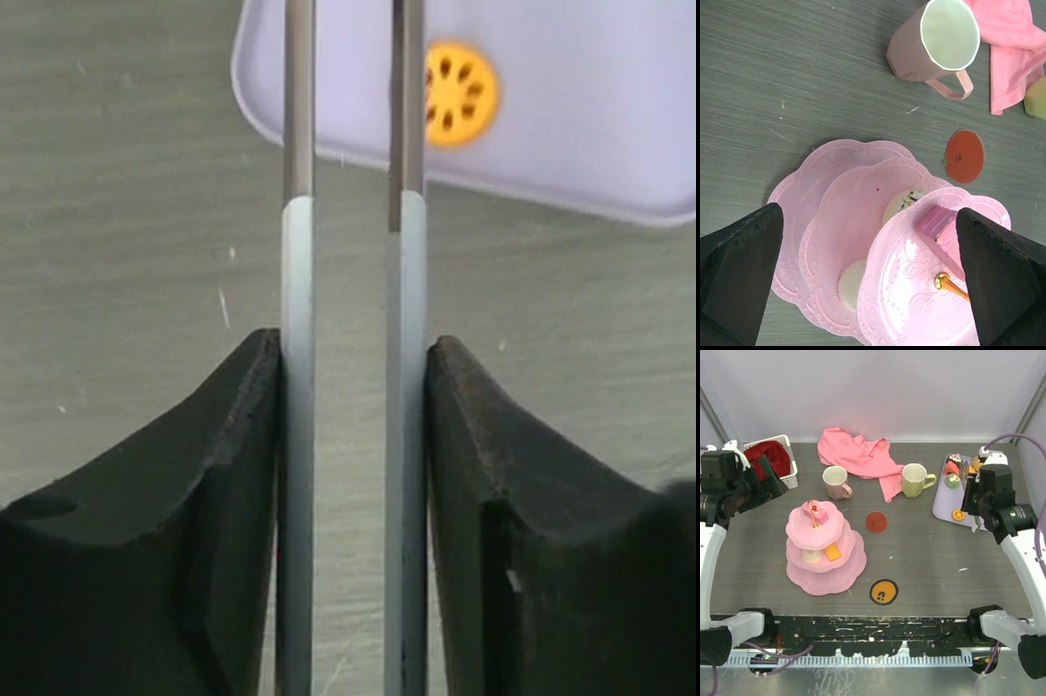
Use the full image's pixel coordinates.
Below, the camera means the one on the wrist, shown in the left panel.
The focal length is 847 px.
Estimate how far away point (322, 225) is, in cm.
37.3
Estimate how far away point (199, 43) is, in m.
0.38
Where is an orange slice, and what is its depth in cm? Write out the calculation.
Location: (459, 92)
Edge pixels: (462, 43), (462, 145)
Size in pixels = 145 - 43 = 102 px
Actual size ≈ 4.3 cm
Depth = focal length × actual size / size in pixels = 847 × 4.3 / 102 = 35.7 cm
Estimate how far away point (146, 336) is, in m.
0.38
